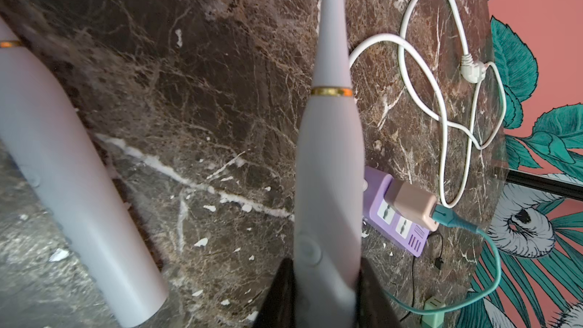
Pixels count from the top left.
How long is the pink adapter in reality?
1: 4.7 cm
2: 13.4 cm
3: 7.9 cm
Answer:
1
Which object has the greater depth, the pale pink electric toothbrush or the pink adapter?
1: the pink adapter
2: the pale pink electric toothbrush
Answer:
1
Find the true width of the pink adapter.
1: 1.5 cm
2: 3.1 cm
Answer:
2
